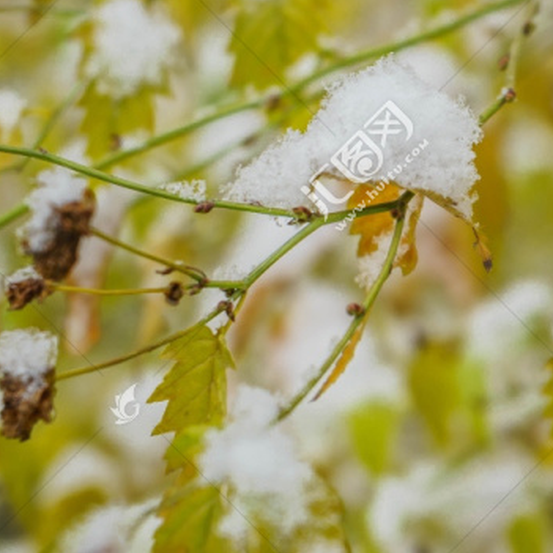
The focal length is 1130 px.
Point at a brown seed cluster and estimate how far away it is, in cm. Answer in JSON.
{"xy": [59, 237], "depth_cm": 17.0}
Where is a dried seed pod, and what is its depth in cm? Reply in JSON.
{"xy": [24, 378], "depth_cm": 15.3}
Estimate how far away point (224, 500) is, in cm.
15.2
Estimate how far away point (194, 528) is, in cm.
15.1
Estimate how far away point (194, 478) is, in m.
0.151
